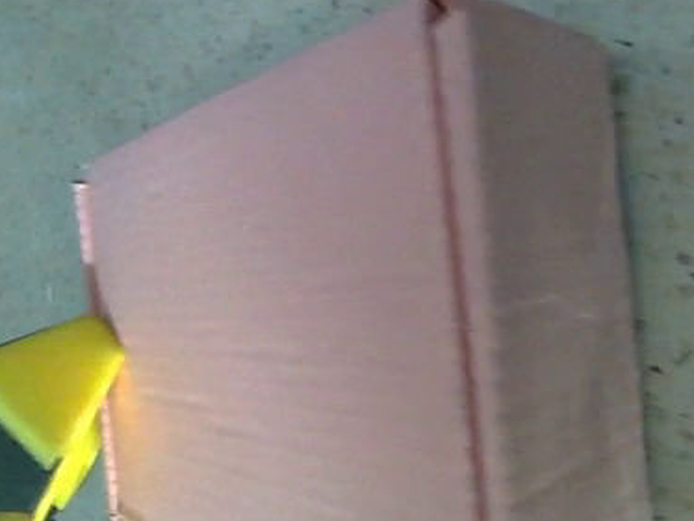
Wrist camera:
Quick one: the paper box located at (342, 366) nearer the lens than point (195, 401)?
yes
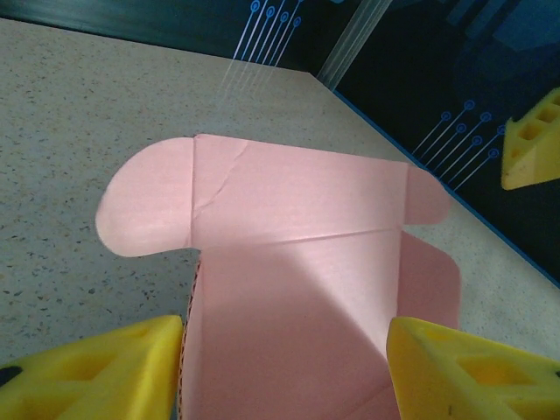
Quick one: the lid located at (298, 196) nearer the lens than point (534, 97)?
yes
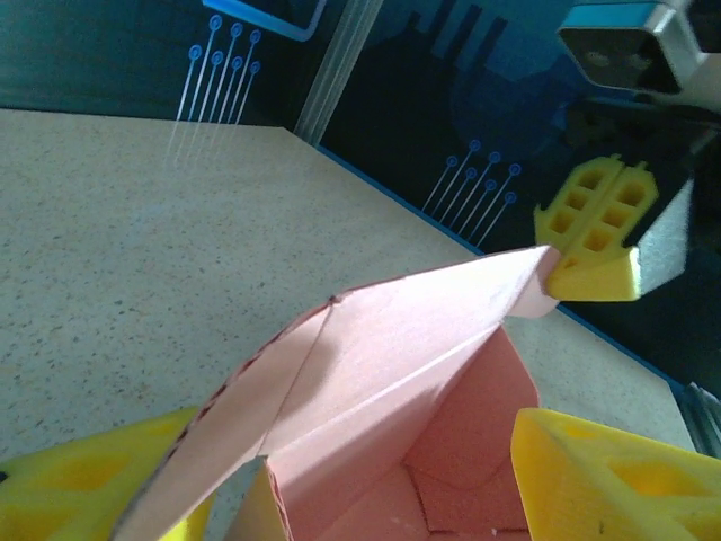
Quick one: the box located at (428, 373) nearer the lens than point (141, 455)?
no
